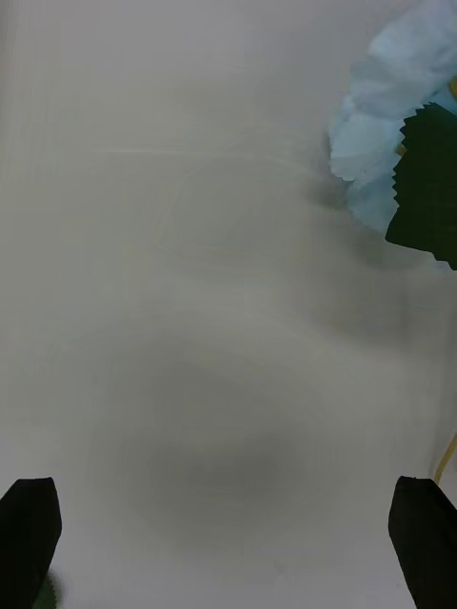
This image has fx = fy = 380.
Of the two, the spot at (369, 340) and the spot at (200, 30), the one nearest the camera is the spot at (200, 30).
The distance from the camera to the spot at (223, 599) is 10.3 in.
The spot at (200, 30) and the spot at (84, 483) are 9.6 in apart.
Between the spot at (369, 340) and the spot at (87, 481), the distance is 7.3 in.
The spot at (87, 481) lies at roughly 8.6 in from the camera.
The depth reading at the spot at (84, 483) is 8.6 in.
